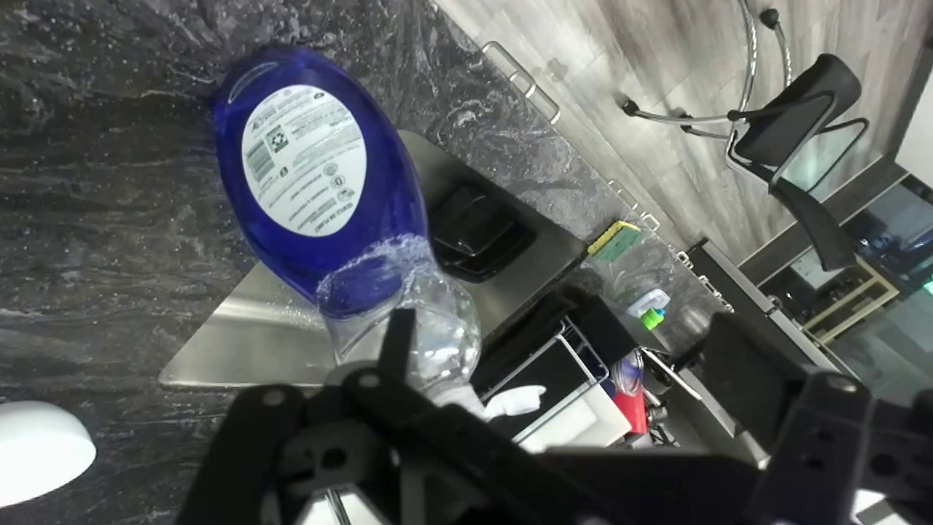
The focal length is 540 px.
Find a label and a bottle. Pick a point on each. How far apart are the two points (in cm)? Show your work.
Label: pixel (302, 133), depth ≈ 30.2 cm
Bottle: pixel (318, 176), depth ≈ 28.6 cm
Difference across the image ≈ 3.0 cm
Depth difference = 30.2 − 28.6 = 1.6 cm
Total distance = √(difference across the image² + depth difference²) = √(3.0² + 1.6²) = 3.4 cm
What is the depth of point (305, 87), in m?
0.320
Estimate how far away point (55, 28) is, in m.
0.279
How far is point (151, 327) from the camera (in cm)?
48.4
